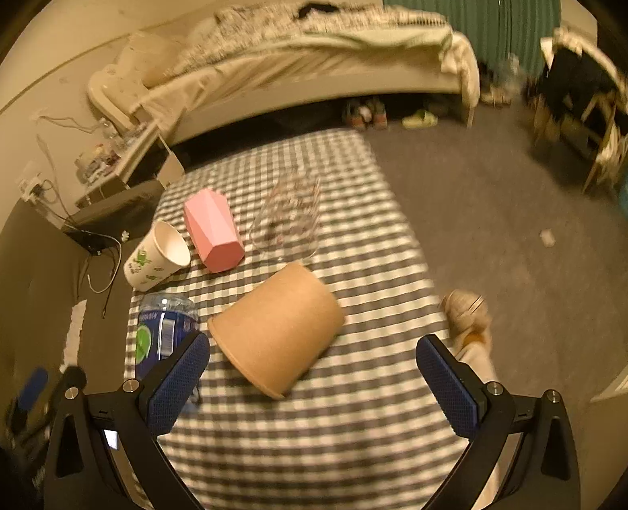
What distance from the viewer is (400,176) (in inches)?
41.30

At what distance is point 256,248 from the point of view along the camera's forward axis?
0.995ft

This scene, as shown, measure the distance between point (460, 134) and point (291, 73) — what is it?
39.97 inches

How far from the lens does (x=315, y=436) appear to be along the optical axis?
0.592 ft

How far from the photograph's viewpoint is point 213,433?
0.191 metres

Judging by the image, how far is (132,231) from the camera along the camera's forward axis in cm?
70.4

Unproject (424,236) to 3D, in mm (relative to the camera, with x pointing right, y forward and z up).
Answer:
(412, 864, 70)

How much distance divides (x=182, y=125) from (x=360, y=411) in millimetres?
1489

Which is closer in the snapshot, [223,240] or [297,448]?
[297,448]

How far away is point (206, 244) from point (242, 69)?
116.3 centimetres

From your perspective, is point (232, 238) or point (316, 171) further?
point (316, 171)

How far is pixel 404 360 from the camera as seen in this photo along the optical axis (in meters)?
0.204

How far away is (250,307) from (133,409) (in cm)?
12.8

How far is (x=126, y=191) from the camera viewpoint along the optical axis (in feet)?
2.132

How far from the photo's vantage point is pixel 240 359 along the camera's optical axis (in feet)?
0.499

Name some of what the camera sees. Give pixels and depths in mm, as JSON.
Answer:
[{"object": "brown paper cup", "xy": [276, 332], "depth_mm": 166}]

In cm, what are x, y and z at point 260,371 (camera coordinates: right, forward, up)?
(-3.7, 15.5, -8.0)

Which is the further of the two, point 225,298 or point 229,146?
point 229,146
